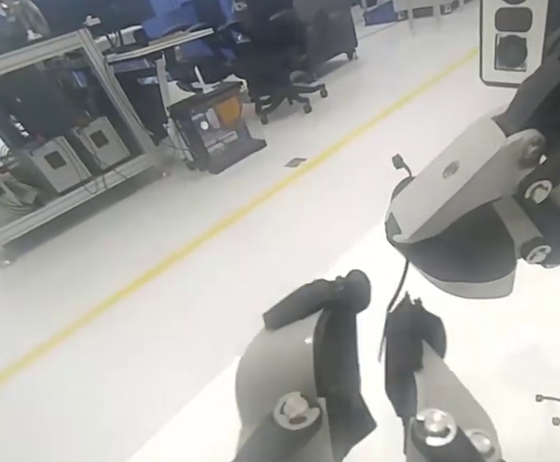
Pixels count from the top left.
I need to know: is the surface at 482,372 over 0.4 metres from the camera? Answer yes or no.
Answer: No
Estimate how far from the lens the surface at 228,166 is. Report lengths in m.
Answer: 3.15 metres
Checking: how far is the surface at 352,127 from my camera right now, in m?
Answer: 3.03 metres
Looking at this photo, would you say the surface at 237,49 is nearer to the camera than the surface at 537,258? Answer yes or no.
Answer: No
Can you see whether the surface at 159,202 or the surface at 202,7 is farther from the camera?
Answer: The surface at 202,7
Estimate, in the real 3D scene, the distance from the surface at 237,49 to the surface at 482,372. Report lengths in m.
Answer: 3.98 metres
